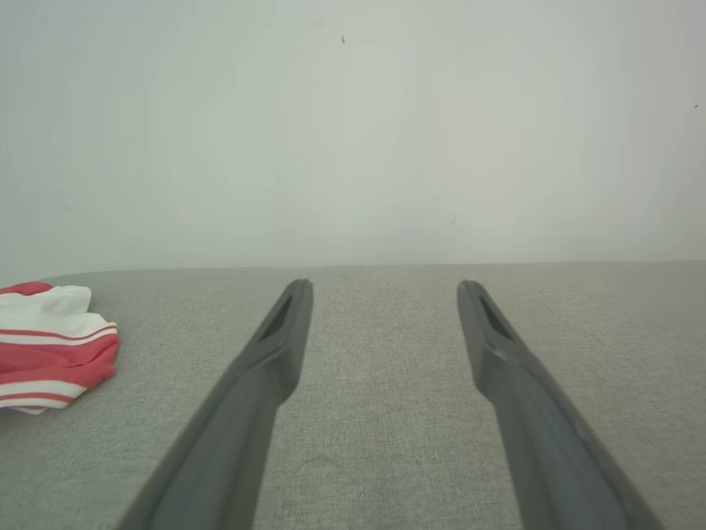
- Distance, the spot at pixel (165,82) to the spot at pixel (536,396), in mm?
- ~558 mm
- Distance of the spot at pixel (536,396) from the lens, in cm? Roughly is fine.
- ~7 cm
